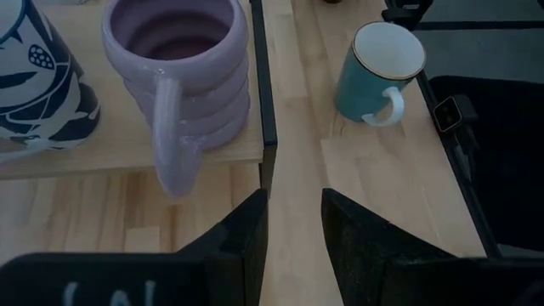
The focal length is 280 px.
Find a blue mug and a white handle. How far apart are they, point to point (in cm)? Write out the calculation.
Blue mug: at (384, 63), depth ~ 34.2 cm
White handle: at (392, 93), depth ~ 34.6 cm
Gap across the image ~ 3.8 cm
Depth gap = 34.6 - 34.2 = 0.4 cm
Total distance = sqrt(gap across the image**2 + depth gap**2) = sqrt(3.8**2 + 0.4**2) = 3.8 cm
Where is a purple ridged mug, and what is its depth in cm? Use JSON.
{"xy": [176, 39], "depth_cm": 21.1}
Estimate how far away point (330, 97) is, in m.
0.453
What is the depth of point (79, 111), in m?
0.211
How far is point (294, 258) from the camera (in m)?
0.349
